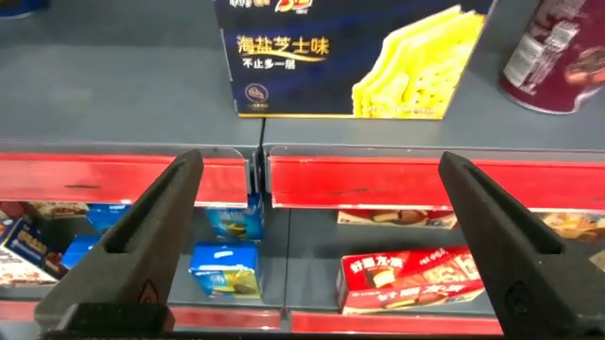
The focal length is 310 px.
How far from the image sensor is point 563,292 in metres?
0.066

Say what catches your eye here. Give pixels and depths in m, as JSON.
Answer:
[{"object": "maroon can", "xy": [558, 52], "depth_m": 0.214}]

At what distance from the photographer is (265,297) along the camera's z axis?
0.547 meters

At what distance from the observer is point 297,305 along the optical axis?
1.770 feet

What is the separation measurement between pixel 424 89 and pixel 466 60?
30mm

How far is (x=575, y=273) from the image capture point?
7.0 cm

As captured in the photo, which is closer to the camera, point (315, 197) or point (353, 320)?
point (315, 197)

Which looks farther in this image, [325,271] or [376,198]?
[325,271]

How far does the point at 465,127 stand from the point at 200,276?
411 millimetres

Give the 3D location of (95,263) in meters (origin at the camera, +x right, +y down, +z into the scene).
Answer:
(-0.047, 0.022, 0.070)

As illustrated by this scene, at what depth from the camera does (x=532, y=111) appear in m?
0.245

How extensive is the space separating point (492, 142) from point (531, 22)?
9.5 cm

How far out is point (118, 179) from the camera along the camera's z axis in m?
0.232

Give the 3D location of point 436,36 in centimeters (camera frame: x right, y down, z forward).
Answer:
(8.3, -8.2, 18.8)

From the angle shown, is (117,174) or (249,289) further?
(249,289)

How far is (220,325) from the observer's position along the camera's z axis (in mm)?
558

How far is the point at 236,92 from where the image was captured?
0.225 m

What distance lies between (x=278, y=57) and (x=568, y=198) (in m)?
0.232
